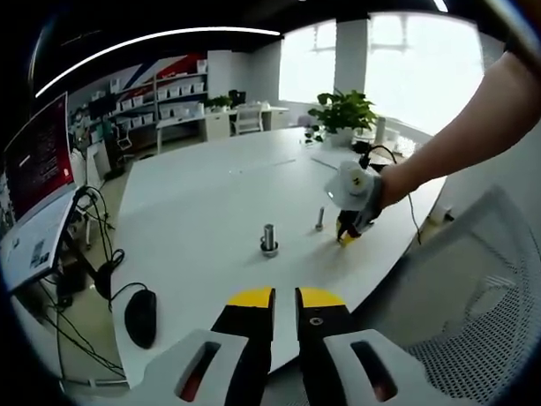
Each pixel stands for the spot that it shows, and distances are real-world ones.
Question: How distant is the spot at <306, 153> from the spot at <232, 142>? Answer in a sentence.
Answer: It's about 17.8 in.

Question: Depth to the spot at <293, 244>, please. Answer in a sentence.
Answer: I'd say 15.7 in.

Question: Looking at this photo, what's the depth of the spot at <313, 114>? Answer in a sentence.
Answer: It's roughly 42.7 in from the lens.

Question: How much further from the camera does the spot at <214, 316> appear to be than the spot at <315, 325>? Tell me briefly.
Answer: Estimated 7.5 in.

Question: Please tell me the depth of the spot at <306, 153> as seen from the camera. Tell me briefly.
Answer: Approximately 35.3 in.

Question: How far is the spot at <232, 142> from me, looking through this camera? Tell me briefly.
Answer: 41.7 in.

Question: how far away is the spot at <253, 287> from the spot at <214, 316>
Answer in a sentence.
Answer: That's roughly 3.5 in.

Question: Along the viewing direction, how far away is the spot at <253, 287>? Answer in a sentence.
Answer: It's 12.2 in away.

